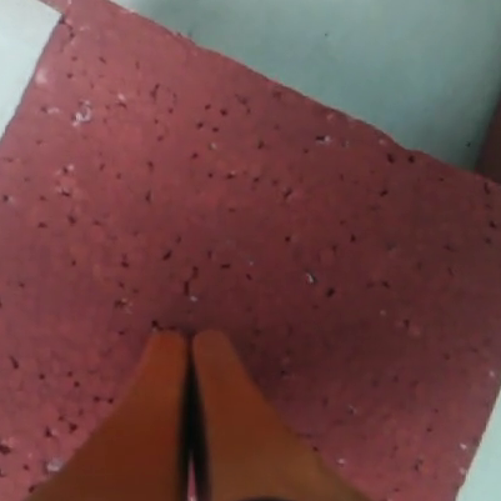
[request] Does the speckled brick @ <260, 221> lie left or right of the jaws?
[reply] Right.
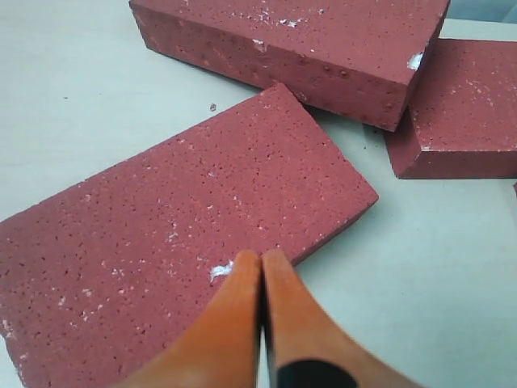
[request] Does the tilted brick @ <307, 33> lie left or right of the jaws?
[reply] Right.
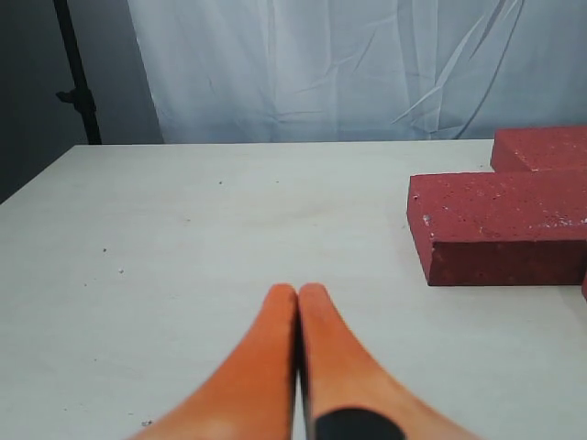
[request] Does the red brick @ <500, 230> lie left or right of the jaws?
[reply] Right.
